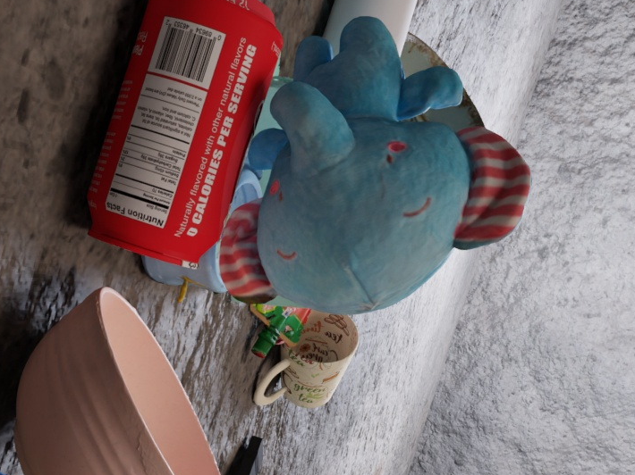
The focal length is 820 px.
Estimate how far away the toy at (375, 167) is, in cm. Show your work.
Endpoints: (227, 218), (521, 216)
Physical size: about 16.3 cm
Size in the image = sqrt((521 - 227)^2 + (218 - 216)^2) = 294 px
Depth = focal length * physical size / size in the image = 820 * 16.3 / 294 = 45.5 cm
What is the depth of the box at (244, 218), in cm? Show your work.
Endpoints: (276, 77), (263, 302)
Physical size: about 17.4 cm
Size in the image = sqrt((276 - 263)^2 + (302 - 77)^2) = 225 px
Depth = focal length * physical size / size in the image = 820 * 17.4 / 225 = 63.4 cm
